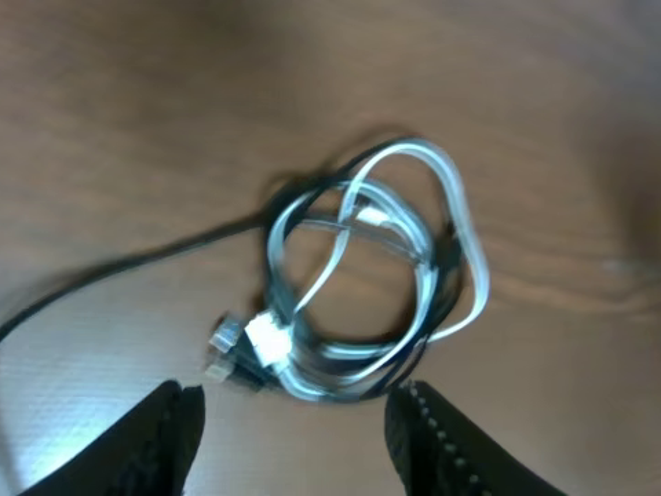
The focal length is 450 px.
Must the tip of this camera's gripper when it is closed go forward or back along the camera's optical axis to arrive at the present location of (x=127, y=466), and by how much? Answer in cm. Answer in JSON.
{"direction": "back", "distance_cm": 3.8}

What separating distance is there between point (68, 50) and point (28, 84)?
0.081ft

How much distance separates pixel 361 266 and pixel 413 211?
52 mm

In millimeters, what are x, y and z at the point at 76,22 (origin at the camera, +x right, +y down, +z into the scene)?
(-121, -107, 202)

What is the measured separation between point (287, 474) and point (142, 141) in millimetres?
210

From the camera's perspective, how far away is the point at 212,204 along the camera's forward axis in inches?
9.36

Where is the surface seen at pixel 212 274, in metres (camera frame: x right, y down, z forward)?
(-0.064, 0.015, 0.240)

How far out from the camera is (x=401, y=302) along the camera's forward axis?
29.9 centimetres

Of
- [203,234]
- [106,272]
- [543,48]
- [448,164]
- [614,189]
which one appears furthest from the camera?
[614,189]

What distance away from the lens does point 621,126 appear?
39.2 cm

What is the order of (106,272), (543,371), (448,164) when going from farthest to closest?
1. (543,371)
2. (448,164)
3. (106,272)

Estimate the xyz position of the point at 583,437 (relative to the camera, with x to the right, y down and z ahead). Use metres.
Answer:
(0.216, 0.163, 0.397)

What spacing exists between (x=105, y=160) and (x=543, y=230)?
1.022ft

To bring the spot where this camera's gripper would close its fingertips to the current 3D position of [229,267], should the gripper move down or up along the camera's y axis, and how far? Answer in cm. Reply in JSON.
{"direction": "up", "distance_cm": 2.3}

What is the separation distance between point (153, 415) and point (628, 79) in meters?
0.46

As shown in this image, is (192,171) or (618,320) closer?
(192,171)

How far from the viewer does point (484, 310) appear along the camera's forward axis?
0.33 metres

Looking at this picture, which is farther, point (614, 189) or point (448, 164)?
point (614, 189)

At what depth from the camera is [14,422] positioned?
7.90 inches

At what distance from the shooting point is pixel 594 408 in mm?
401

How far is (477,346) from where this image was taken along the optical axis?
1.093 feet

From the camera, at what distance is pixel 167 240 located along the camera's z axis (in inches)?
8.97

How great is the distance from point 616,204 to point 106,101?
1.306 feet

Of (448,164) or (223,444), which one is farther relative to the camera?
(448,164)

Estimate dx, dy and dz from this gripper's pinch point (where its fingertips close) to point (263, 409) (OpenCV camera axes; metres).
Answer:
(-0.031, 0.061, 0.165)

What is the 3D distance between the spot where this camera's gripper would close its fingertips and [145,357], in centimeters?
16.1

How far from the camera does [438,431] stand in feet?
0.24
